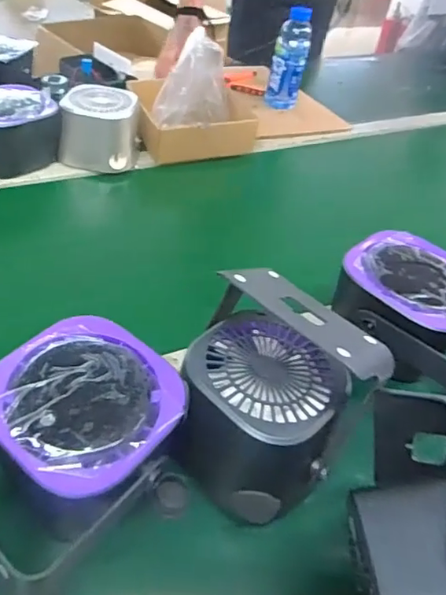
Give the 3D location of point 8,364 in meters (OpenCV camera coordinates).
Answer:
(-0.178, 0.054, 0.415)

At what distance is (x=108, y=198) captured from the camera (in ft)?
3.48

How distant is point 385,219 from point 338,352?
2036mm

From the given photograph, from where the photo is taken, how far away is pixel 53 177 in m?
0.82

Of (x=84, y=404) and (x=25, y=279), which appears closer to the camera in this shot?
(x=84, y=404)

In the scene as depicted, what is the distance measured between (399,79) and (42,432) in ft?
5.05

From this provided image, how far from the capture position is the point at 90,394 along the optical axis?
0.41 metres

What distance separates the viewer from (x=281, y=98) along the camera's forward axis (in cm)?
111.1

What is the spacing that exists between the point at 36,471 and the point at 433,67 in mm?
1561

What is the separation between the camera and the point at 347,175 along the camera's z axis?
2199 millimetres

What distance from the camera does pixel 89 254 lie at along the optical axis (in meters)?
1.11

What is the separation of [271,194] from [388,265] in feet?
5.31

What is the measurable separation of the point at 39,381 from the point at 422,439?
0.32 metres

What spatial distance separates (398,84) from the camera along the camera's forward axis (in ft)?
5.11

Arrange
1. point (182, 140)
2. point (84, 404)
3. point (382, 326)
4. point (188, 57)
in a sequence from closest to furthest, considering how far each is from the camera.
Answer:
1. point (84, 404)
2. point (382, 326)
3. point (188, 57)
4. point (182, 140)

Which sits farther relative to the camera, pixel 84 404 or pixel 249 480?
pixel 249 480

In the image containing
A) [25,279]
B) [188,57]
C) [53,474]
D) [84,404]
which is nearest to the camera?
[53,474]

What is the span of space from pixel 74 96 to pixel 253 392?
608 millimetres

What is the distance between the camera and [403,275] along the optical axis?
59.6cm

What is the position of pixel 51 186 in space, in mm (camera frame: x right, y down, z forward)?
(-351, -227, 991)

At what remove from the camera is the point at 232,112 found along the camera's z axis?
95.8cm

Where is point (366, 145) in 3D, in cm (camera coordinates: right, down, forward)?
(57.5, -63.0, 212.3)

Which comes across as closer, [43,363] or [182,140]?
[43,363]
